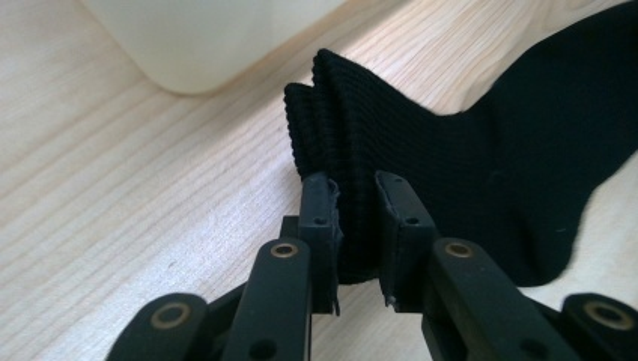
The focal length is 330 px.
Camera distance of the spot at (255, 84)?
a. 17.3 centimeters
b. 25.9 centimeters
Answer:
a.
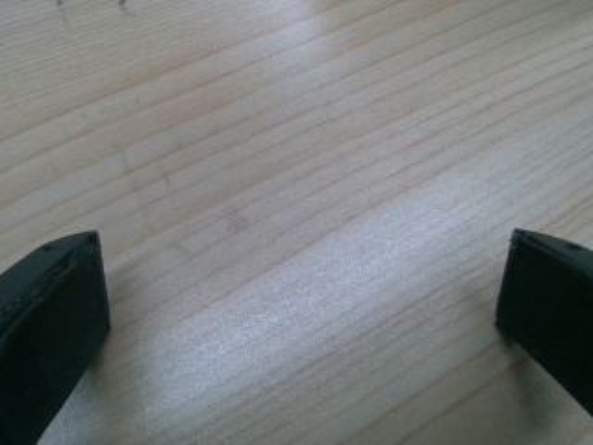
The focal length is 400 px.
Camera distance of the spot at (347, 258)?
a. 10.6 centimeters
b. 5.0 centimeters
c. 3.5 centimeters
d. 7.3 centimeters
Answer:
a.
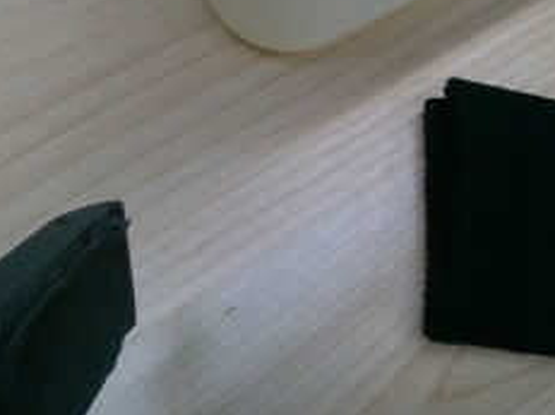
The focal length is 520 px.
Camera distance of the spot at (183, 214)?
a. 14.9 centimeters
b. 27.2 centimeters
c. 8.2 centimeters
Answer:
a.
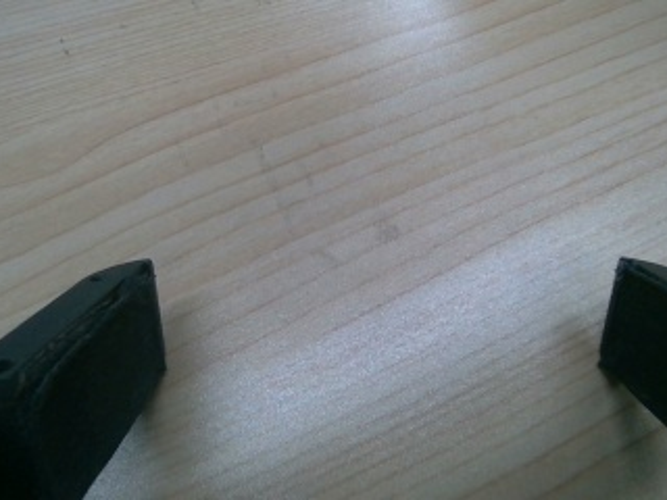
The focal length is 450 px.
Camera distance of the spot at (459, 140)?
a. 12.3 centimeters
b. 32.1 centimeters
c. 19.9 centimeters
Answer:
a.
